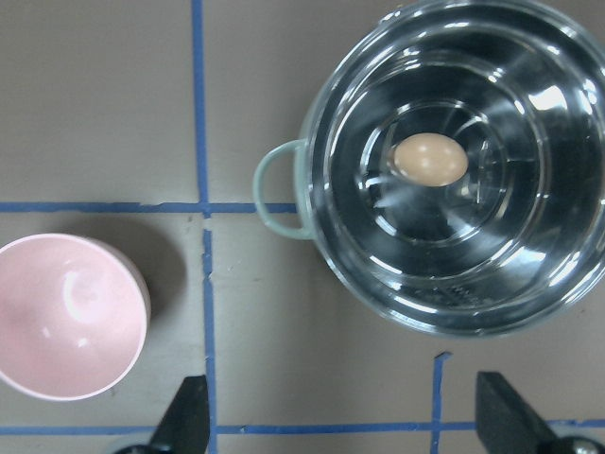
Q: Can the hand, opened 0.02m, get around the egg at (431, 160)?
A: no
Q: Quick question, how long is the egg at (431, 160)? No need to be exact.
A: 0.07m
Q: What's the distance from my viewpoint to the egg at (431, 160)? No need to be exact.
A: 0.40m
